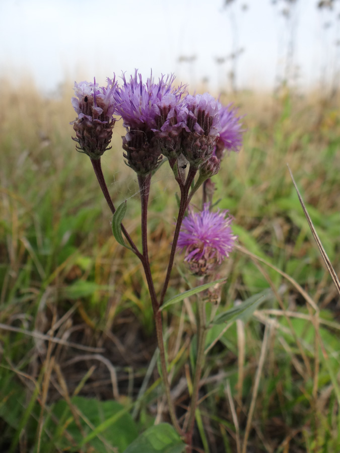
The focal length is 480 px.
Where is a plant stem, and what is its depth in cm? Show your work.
Position in the image: (154, 298)
Edge pixels: (138, 175), (178, 433)
Apparent size = sqrt((178 - 138)^2 + (433 - 175)^2) = 261 px
Actual size ≈ 7.7 cm
Depth = focal length * actual size / apparent size = 480 * 7.7 / 261 = 14.2 cm
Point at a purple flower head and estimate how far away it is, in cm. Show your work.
Position in the image: (146, 117)
Edge pixels: (138, 172), (151, 75)
Apparent size = sqrt((151 - 138)^2 + (172 - 75)^2) = 98 px
Actual size ≈ 2.6 cm
Depth = focal length * actual size / apparent size = 480 * 2.6 / 98 = 12.7 cm
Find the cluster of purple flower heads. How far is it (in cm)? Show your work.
Position in the image: (155, 123)
Edge pixels: (74, 107), (240, 138)
Apparent size = sqrt((240 - 74)^2 + (138 - 107)^2) = 169 px
Actual size ≈ 4.4 cm
Depth = focal length * actual size / apparent size = 480 * 4.4 / 169 = 12.5 cm
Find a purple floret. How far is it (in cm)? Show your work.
Position in the image: (93, 117)
Edge pixels: (92, 159), (94, 79)
Apparent size = sqrt((94 - 92)^2 + (159 - 79)^2) = 80 px
Actual size ≈ 2.1 cm
Depth = focal length * actual size / apparent size = 480 * 2.1 / 80 = 12.6 cm
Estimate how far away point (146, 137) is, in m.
0.129
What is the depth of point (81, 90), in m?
0.124
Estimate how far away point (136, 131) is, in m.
0.127
